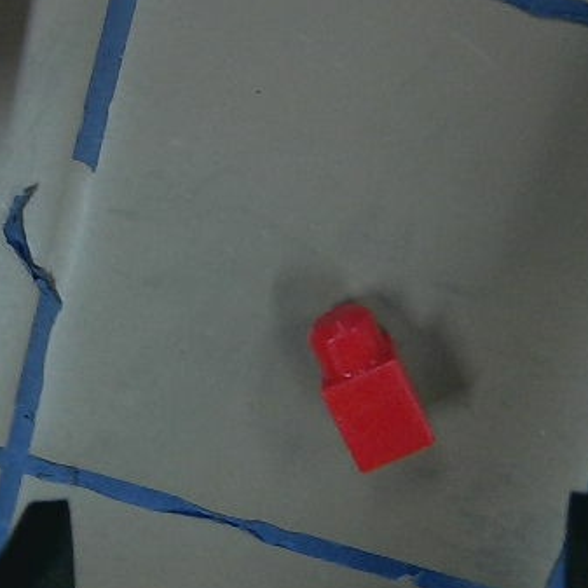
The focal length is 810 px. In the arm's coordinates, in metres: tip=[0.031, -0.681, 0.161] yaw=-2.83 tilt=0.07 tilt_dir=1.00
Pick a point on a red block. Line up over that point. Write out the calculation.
Red block: at (374, 402)
Going straight down, the gripper lands at: (308, 302)
Gap right in the picture: about 0.024 m
Gap up in the picture: about -0.031 m
Picture right, in the arm's axes = (cos(yaw), sin(yaw)) = (cos(-2.83), sin(-2.83)) = (-0.952, -0.307)
Picture up, in the arm's axes = (-sin(yaw), cos(yaw)) = (0.307, -0.952)
Move = gap right * picture right + gap up * picture up = 0.024 * (-0.952, -0.307) + (-0.031) * (0.307, -0.952) = (-0.032, 0.022) m
New position = tip + move = (0.031, -0.681) + (-0.032, 0.022) = (-0.001, -0.659) m
Distance to move = sqrt((-0.032)^2 + 0.022^2) = 0.039 m
Lined up already (within 0.02 m)? 0.039 >= 0.02, so no
